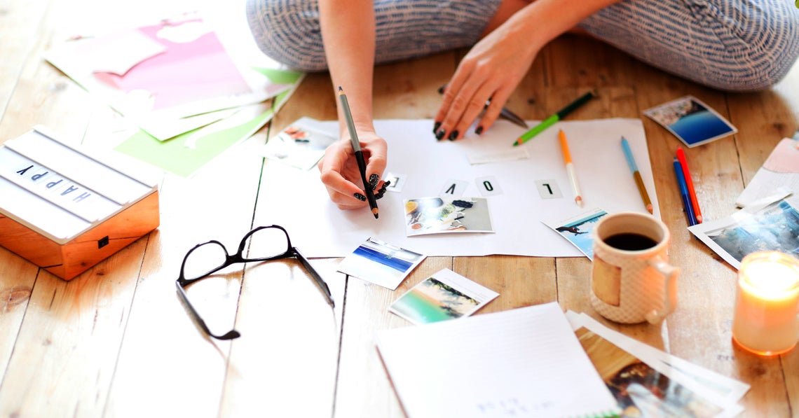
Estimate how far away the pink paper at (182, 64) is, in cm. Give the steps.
Endpoints: (97, 78), (227, 53)
True size ~ 32.2 cm
Apparent size = sqrt((227 - 97)**2 + (78 - 53)**2) = 132 px
Focal length ~ 750 px
Distance = focal length * true size / apparent size = 750 * 32.2 / 132 = 183.0 cm
